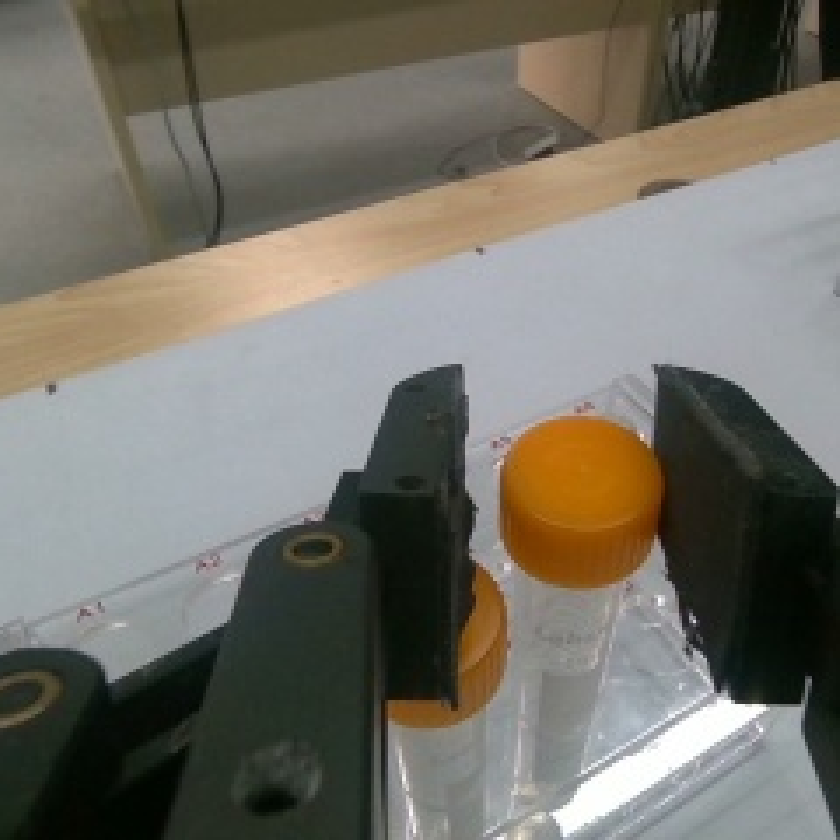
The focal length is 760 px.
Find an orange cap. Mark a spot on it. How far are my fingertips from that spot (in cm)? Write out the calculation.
Where the fingertips would meet: at (550, 433), depth ≈ 11.2 cm
Orange cap: at (582, 477), depth ≈ 10.0 cm
Forward = object depth - fingertip depth = 10.0 - 11.2 = -1.2 cm
Right of the fingertips ≈ 0.3 cm
Down from the fingertips ≈ 0.6 cm
Distance = √(forward² + right² + down²) = √((-1.2)² + 0.3² + 0.6²) = 1.4 cm
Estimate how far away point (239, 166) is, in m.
1.92
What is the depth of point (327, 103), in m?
2.21
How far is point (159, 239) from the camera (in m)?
1.52
